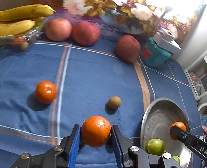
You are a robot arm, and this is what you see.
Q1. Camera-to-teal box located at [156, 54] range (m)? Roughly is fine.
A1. The teal box located at [156, 54] is at a depth of 0.32 m.

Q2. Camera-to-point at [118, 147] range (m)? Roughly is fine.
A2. The point at [118, 147] is at a depth of 0.08 m.

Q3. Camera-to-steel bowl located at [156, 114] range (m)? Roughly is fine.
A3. The steel bowl located at [156, 114] is at a depth of 0.26 m.

